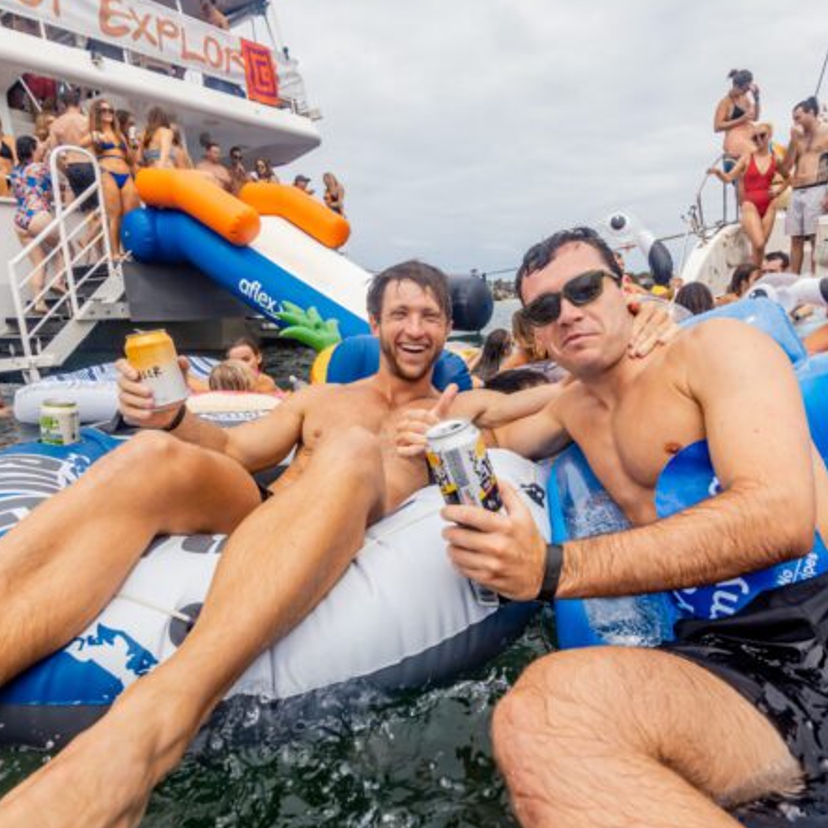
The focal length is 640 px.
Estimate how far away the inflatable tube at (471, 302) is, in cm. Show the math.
Endpoints: (471, 272), (471, 333)
Actual size: about 35.4 cm
Apparent size = 333 - 272 = 61 px
Depth = focal length * actual size / apparent size = 640 * 35.4 / 61 = 371.4 cm
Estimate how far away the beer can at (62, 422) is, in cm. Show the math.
Endpoints: (59, 399), (59, 445)
Actual size: about 17.0 cm
Apparent size = 445 - 399 = 46 px
Depth = focal length * actual size / apparent size = 640 * 17.0 / 46 = 236.5 cm
